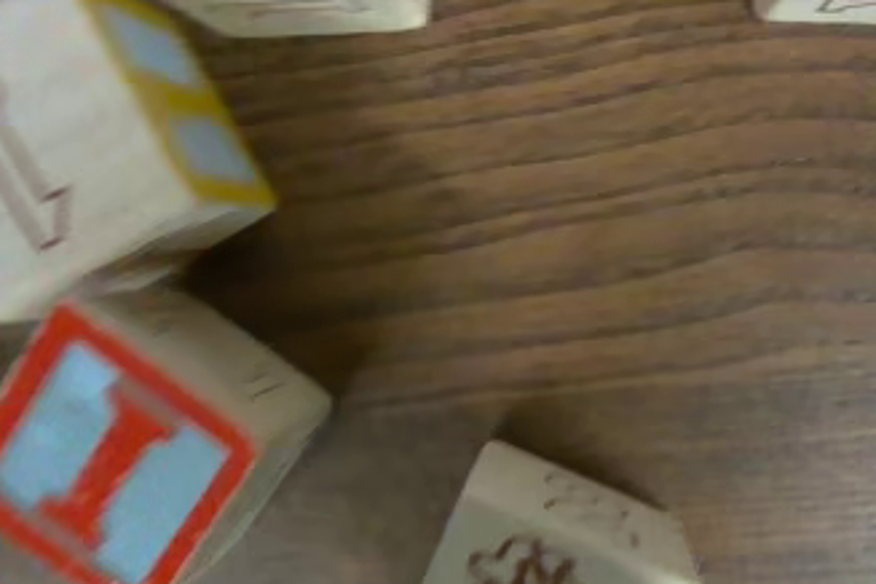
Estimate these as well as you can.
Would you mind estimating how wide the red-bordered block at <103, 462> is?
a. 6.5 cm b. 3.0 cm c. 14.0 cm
b. 3.0 cm
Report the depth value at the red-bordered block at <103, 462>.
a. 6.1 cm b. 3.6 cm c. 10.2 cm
c. 10.2 cm
